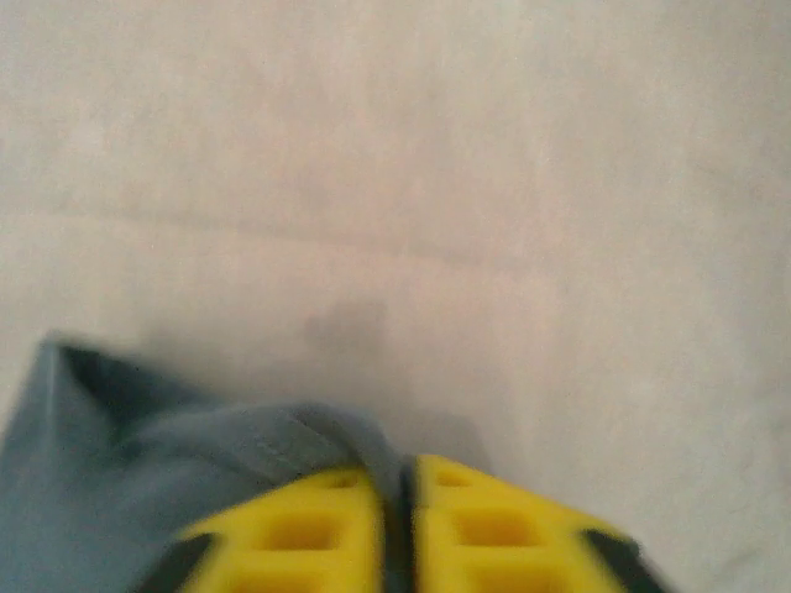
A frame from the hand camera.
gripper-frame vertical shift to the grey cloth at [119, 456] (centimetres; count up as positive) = -4
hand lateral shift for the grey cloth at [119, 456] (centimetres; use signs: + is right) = -9
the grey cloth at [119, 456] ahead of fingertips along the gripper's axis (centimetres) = 5
